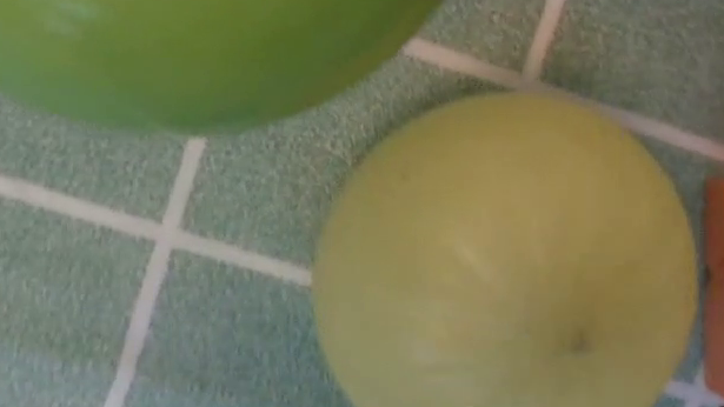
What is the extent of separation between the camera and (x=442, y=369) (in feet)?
0.470

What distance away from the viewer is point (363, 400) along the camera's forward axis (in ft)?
0.510

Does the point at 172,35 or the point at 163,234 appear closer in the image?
the point at 172,35

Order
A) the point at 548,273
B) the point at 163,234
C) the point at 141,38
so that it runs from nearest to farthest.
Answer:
the point at 141,38
the point at 548,273
the point at 163,234

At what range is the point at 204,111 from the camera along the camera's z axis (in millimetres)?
106

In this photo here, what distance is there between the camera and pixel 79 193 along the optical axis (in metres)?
0.159

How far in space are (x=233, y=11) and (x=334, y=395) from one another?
9.1 centimetres

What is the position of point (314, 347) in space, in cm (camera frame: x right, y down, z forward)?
(-0.8, 2.3, 17.3)

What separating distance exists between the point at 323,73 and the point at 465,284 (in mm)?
42

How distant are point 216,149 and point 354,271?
0.109 ft

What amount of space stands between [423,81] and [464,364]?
5.1 centimetres

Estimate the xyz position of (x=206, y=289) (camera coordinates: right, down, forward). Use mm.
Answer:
(-24, 14, 167)

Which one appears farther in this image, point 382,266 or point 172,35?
point 382,266

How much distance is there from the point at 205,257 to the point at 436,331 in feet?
0.140

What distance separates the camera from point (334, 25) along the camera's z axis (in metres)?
0.105

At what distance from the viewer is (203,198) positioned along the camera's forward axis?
6.49 inches

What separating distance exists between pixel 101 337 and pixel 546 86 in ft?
0.269

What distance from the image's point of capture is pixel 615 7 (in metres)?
0.180

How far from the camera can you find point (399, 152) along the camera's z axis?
15.1 cm

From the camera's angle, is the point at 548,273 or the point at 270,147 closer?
the point at 548,273

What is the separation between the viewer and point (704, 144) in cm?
18.7

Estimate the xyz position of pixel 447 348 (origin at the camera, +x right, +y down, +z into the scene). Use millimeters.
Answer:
(11, 19, 142)

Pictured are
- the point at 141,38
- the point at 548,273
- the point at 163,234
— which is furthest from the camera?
the point at 163,234
